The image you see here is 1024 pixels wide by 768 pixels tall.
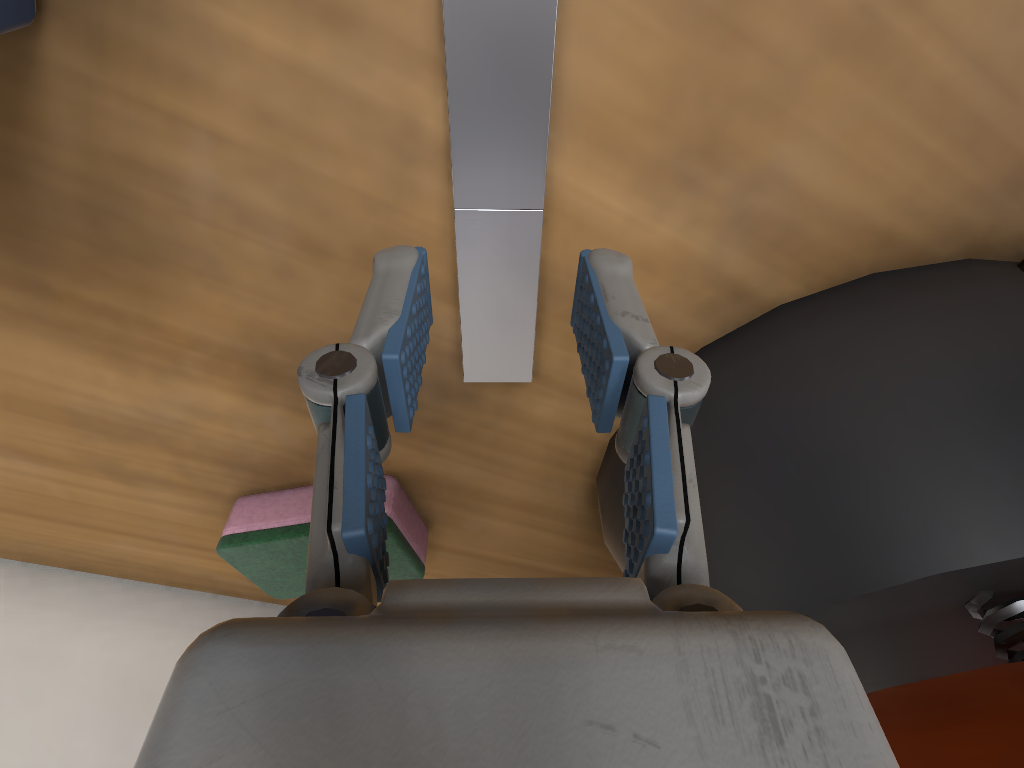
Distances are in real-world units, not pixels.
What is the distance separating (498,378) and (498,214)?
0.248ft

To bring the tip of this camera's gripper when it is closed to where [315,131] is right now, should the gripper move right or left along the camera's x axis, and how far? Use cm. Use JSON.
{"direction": "left", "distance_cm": 5.7}

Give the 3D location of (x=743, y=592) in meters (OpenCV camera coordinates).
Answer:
(0.084, 0.076, 0.190)

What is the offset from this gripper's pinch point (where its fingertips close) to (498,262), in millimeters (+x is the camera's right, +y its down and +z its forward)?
(-3, -26, 52)

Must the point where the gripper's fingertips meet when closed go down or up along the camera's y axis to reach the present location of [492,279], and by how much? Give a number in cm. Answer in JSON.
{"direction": "up", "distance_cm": 2.1}

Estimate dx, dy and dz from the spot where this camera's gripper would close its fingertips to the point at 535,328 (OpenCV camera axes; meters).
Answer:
(0.012, -0.005, 0.074)

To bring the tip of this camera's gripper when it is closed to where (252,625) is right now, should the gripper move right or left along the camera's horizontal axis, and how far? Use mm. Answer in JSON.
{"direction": "left", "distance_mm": 25}

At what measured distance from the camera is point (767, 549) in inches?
7.29

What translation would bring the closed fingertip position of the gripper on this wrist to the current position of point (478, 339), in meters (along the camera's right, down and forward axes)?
(-0.011, -0.001, 0.077)

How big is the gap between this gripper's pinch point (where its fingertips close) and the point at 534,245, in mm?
58

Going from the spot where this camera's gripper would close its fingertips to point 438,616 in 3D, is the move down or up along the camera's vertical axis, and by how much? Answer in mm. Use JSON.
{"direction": "down", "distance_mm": 43}

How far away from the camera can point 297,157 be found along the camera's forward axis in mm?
163

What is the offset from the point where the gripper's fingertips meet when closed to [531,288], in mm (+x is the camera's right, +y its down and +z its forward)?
(10, -18, 61)

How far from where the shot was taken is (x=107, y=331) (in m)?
0.208

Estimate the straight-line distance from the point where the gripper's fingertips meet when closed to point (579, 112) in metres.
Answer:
0.071

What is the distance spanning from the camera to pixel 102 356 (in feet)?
0.712

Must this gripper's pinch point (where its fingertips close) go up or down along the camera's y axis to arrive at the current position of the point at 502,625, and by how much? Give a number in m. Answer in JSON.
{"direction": "down", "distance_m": 0.043}

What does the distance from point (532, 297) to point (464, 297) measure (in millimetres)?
26

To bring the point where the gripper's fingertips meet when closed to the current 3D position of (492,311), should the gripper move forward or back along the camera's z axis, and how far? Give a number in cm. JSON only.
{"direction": "forward", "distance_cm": 6.7}

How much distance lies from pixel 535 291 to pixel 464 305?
2.8cm
